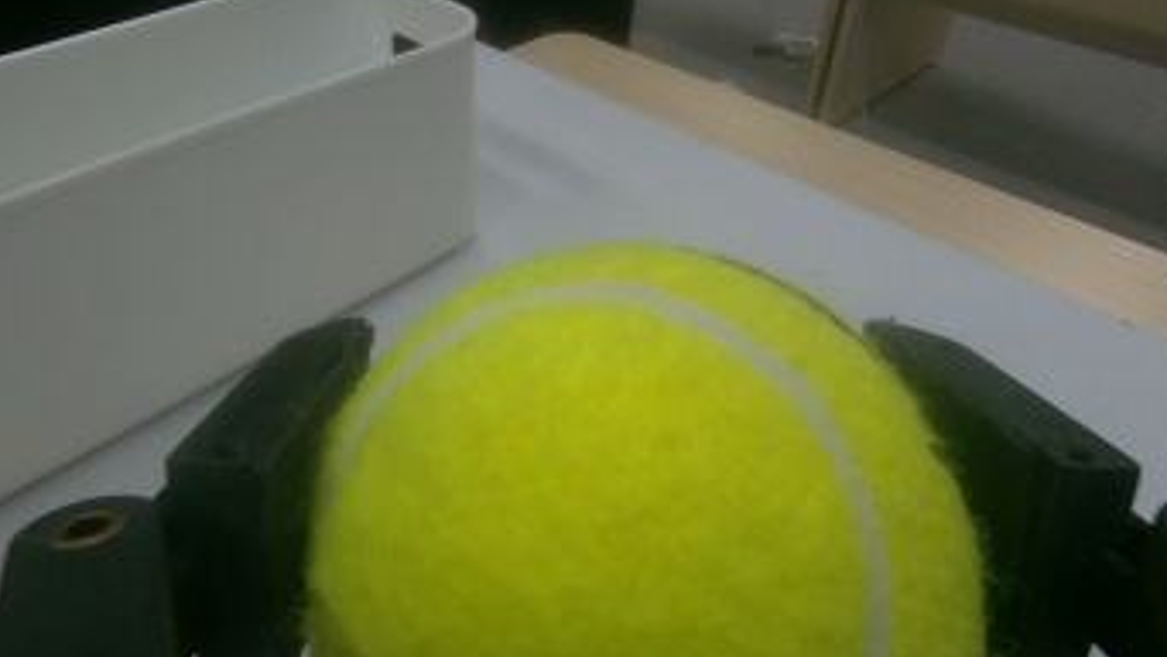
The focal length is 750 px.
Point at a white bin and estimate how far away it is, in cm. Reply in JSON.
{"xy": [135, 230], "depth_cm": 21.1}
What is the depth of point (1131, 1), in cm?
123.0
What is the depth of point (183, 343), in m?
0.244
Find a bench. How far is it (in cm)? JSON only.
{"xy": [645, 183], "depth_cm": 36.2}
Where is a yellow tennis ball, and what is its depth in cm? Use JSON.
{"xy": [645, 497], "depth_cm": 5.3}
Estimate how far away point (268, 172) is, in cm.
23.2
